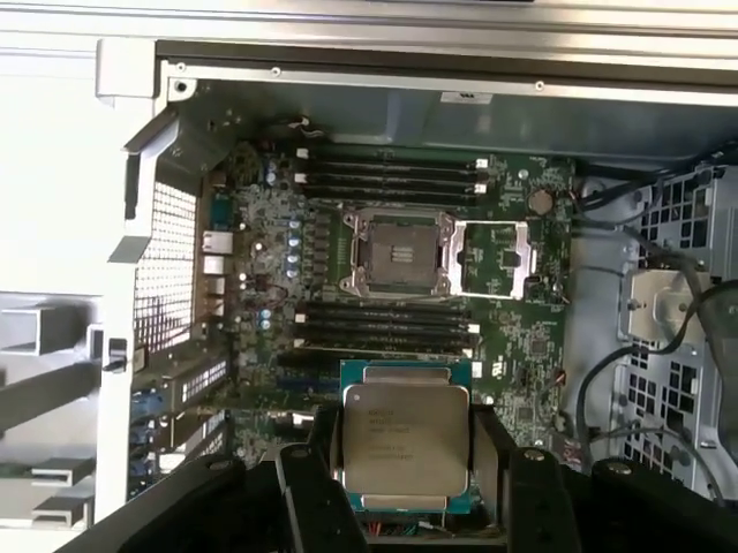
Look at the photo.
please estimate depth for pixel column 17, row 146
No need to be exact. around 0.41 m
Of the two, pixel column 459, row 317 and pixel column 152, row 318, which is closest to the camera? pixel column 152, row 318
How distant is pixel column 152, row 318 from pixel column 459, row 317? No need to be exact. around 0.24 m
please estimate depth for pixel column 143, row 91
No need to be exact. around 0.24 m
